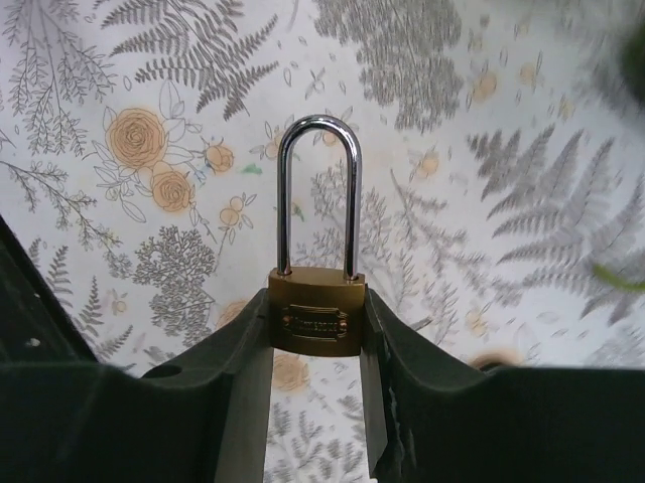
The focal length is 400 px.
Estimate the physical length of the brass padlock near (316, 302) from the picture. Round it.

Estimated 7 centimeters.

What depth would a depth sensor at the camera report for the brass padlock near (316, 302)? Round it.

Roughly 12 centimeters from the viewpoint.

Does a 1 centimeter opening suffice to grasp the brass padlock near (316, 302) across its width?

Nope.

